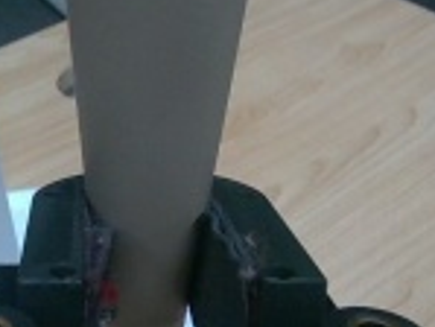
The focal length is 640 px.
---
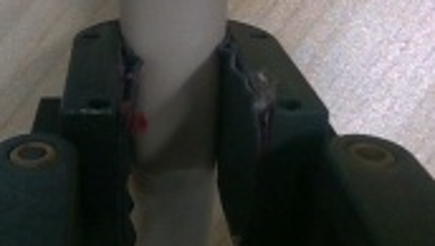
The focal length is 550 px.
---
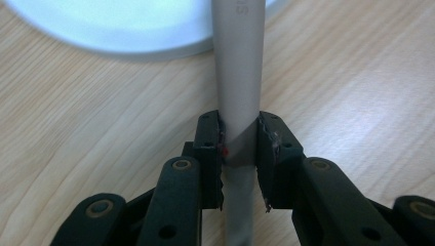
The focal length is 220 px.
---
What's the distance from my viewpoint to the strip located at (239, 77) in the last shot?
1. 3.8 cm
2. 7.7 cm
2
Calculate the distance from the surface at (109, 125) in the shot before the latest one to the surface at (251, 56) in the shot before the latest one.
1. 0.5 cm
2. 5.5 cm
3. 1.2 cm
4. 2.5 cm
4
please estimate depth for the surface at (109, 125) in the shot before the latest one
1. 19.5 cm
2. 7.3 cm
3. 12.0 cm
2
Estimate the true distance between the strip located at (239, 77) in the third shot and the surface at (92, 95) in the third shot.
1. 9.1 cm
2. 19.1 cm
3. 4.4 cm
1
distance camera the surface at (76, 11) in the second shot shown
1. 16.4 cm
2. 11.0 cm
2
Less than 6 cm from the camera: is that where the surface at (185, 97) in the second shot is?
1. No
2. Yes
1
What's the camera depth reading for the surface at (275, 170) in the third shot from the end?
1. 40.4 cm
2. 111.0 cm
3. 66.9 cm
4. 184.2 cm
1
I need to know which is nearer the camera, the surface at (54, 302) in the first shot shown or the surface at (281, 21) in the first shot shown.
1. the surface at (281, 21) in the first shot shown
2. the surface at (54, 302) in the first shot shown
2
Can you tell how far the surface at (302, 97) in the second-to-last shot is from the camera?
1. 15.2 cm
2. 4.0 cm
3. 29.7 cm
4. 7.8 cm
4
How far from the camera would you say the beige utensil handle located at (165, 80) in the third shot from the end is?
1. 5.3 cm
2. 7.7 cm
2
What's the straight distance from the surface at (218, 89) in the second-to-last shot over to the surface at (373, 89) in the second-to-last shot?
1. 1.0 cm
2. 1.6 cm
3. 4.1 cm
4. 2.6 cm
3
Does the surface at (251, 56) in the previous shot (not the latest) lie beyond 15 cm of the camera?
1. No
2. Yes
1
